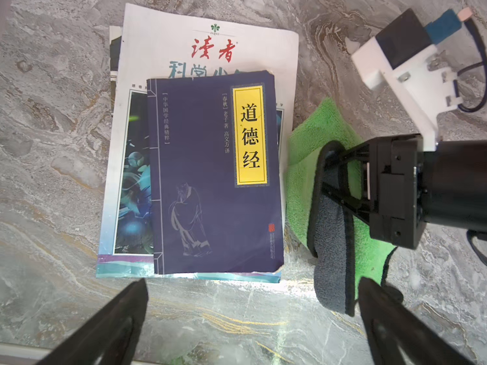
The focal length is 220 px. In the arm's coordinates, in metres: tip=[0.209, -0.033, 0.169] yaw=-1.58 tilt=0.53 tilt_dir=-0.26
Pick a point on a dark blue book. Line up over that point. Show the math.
Dark blue book: at (217, 225)
Going straight down, the gripper lands at: (235, 226)
Gap right in the image ≈ -0.018 m
Gap up in the image ≈ 0.000 m
Image right, in the arm's axes = (cos(yaw), sin(yaw)) = (cos(-1.58), sin(-1.58)) = (-0.009, -1.000)
Image up, in the arm's axes = (-sin(yaw), cos(yaw)) = (1.000, -0.009)
Move = gap right × image right + gap up × image up = -0.018 × (-0.009, -1.000) + 0.000 × (1.000, -0.009) = (0.000, 0.018) m
Target = tip + move = (0.209, -0.033) + (0.000, 0.018) = (0.209, -0.015) m
Distance to move = √(0.000² + 0.018²) = 0.018 m
Lined up to begin with (within 0.02 m)? 0.018 < 0.02, so yes
